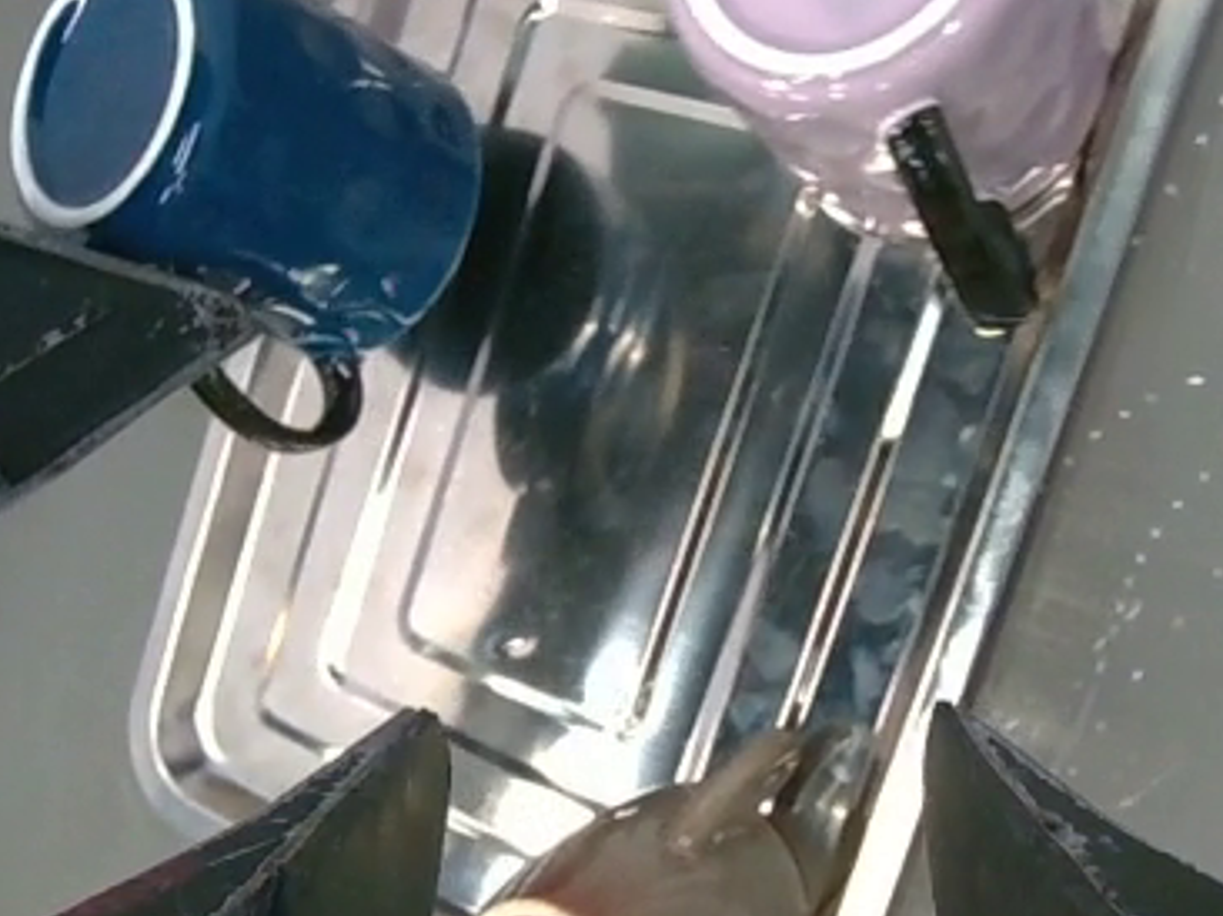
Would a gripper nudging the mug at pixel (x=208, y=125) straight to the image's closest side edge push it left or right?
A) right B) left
B) left
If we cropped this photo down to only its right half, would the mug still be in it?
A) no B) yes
A) no
